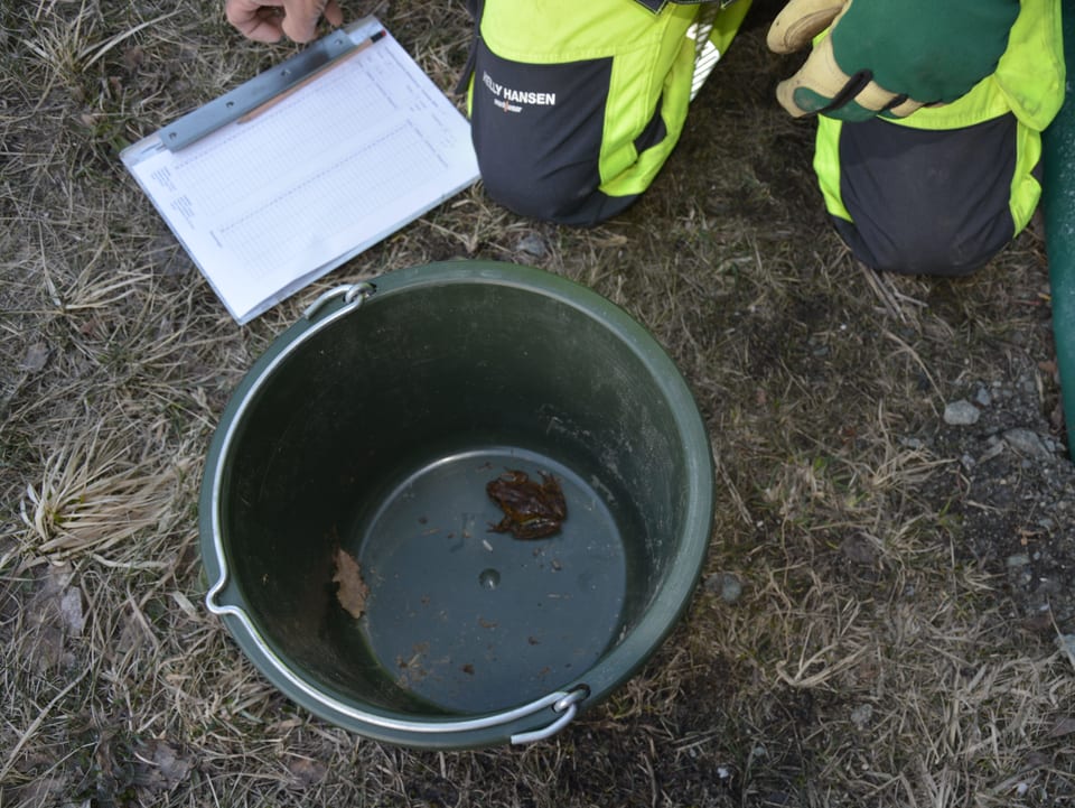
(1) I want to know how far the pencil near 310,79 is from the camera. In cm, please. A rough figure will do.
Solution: 109 cm.
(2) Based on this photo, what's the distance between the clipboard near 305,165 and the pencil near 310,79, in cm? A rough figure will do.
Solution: 8 cm.
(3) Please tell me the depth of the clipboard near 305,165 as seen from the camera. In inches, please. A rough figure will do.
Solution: 42 in.
